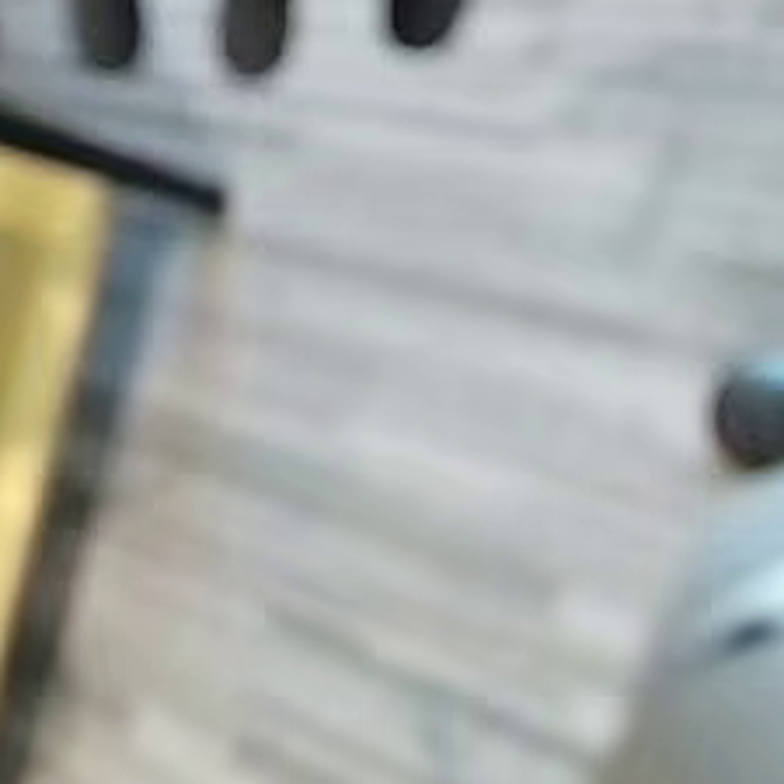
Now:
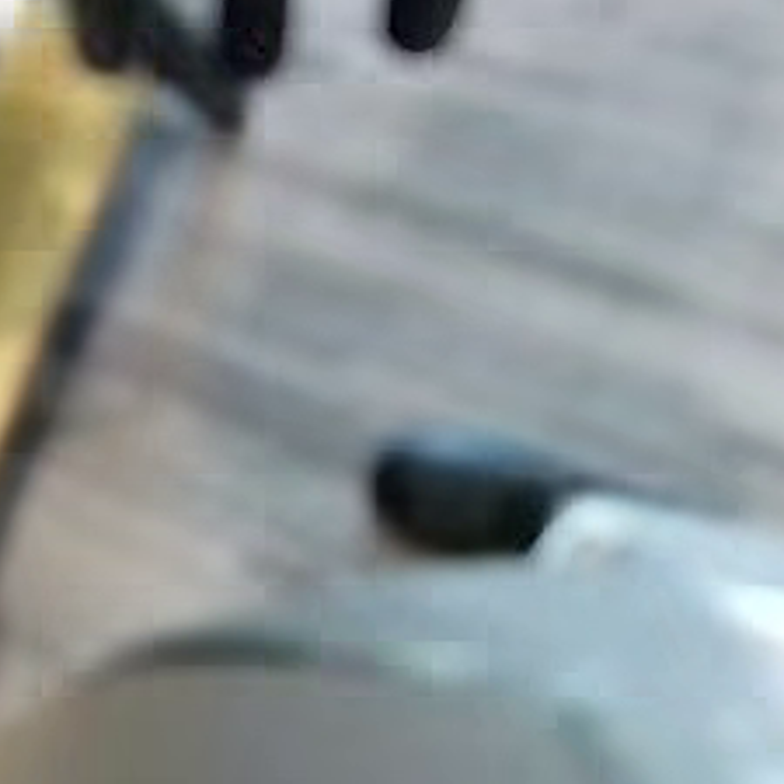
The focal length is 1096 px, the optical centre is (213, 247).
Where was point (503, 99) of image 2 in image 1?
[453, 158]
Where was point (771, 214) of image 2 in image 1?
[719, 239]
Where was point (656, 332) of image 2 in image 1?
[618, 368]
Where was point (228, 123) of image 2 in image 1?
[212, 208]
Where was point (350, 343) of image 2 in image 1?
[340, 402]
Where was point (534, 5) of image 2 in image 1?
[474, 57]
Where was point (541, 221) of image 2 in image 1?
[501, 269]
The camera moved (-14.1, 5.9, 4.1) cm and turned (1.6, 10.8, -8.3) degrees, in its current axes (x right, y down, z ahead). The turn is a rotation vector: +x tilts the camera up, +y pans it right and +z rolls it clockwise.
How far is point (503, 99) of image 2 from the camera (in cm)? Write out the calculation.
Match in image 1: (453, 158)
Lens distortion: small
Corrected for the turn = (453, 158) rotated by (-1.6, -10.8, 8.3) degrees = (251, 210)
Disparity in x = 251 - 503 = -252 px
Pixels from centre = 251 - 213 = 38 px
Depth = (focal length * move right - pixels from centre * move ahead) / disparity = (1096 * (-14.1) - 38 * 4.1) / (-252) = (-15453.6 - 155.8) / (-252) = -15609.4 / (-252) = 61.9 cm
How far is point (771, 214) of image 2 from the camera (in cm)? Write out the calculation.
Match in image 1: (719, 239)
Lens distortion: small
Corrected for the turn = (719, 239) rotated by (-1.6, -10.8, 8.3) degrees = (481, 323)
Disparity in x = 481 - 771 = -290 px
Pixels from centre = 481 - 213 = 268 px
Depth = (focal length * move right - pixels from centre * move ahead) / disparity = (1096 * (-14.1) - 268 * 4.1) / (-290) = (-15453.6 - 1098.8) / (-290) = -16552.4 / (-290) = 57.1 cm
